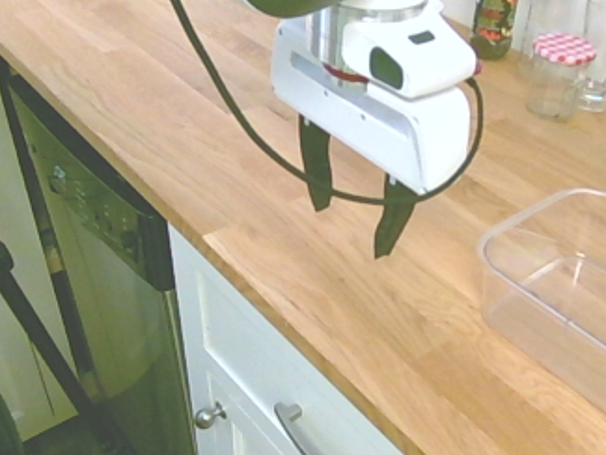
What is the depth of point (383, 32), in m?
0.499
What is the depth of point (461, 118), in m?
0.524
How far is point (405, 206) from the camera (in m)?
0.597
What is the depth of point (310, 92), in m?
0.597
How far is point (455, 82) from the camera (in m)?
0.511
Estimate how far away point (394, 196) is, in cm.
58.0
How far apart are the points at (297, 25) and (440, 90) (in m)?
0.152
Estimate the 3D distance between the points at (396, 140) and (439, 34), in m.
0.082
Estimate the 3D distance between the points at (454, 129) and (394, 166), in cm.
6.0
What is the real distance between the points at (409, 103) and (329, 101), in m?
0.104
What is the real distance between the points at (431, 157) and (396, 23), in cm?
9.5
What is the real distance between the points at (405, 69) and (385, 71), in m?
0.020
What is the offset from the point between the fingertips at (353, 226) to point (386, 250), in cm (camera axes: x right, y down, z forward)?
3.1, 2.1, -3.0
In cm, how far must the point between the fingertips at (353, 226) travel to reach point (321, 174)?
5.5
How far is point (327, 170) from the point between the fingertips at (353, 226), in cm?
5.5
